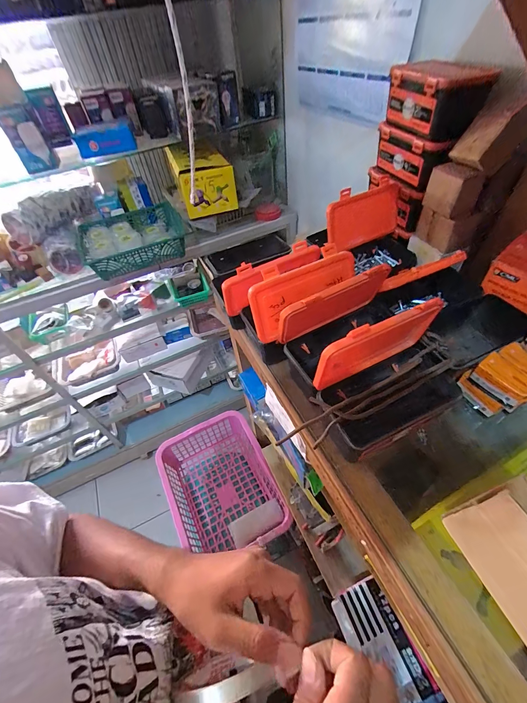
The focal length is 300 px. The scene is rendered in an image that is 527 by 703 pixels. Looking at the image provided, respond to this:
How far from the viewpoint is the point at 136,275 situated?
2.957 feet

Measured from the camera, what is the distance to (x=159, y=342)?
1.240 m

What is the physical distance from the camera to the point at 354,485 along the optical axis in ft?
1.079

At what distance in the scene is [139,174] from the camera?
1015 millimetres

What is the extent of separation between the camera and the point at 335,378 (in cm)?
32.3

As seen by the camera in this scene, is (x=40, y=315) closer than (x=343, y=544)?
No

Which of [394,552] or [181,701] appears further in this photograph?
[394,552]

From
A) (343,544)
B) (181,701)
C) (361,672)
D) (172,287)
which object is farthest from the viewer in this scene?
(172,287)

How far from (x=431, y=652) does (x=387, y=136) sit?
652 mm

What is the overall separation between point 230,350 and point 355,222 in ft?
3.714

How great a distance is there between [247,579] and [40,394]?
3.933ft

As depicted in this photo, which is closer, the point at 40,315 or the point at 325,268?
the point at 325,268

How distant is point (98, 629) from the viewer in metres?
0.219

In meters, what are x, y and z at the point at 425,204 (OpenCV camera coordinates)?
(0.243, -0.221, 0.444)

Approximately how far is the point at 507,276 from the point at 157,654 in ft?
1.806

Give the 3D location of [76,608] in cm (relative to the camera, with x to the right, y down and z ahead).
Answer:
(-14.1, 19.4, 22.3)

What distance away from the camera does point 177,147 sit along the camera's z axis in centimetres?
85.8

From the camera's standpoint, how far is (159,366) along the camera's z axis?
50.26 inches

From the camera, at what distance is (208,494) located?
1006 millimetres

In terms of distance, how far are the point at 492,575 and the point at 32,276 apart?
3.765 feet

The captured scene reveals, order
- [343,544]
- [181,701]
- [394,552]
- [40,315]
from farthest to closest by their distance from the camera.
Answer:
[40,315]
[343,544]
[394,552]
[181,701]

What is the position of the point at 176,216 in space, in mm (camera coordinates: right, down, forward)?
(-268, -414, 907)

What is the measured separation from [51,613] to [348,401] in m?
0.286
